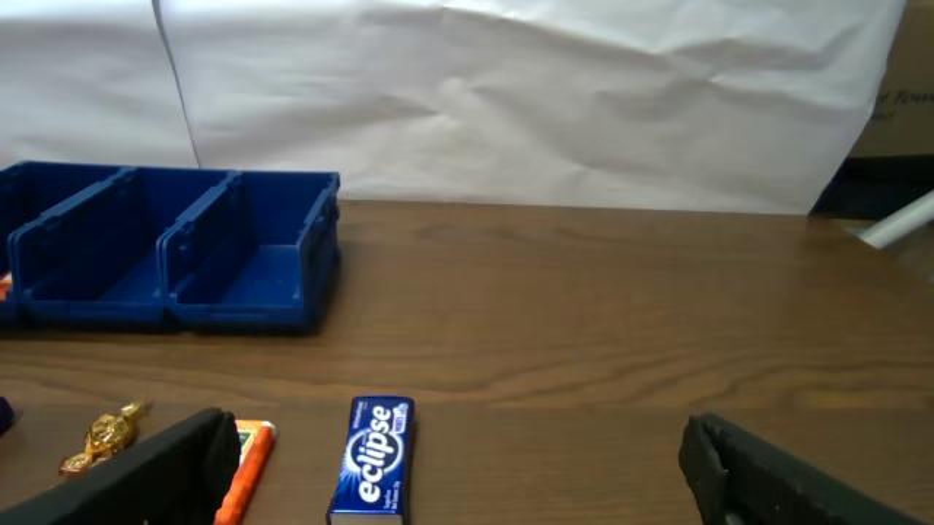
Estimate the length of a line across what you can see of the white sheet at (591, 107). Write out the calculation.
Actual size ≈ 80.1 cm
Edge pixels: (187, 107), (873, 107)
Size in pixels = 873 - 187 = 686 px
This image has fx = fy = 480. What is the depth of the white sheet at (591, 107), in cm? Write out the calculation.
Depth = focal length · actual size / size in pixels = 480 · 80.1 / 686 = 56.0 cm
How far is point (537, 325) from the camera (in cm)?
40.6
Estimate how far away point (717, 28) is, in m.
0.514
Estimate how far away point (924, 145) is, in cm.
69.3
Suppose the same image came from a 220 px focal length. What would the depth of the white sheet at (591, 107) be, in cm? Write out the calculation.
Depth = focal length · actual size / size in pixels = 220 · 80.1 / 686 = 25.7 cm
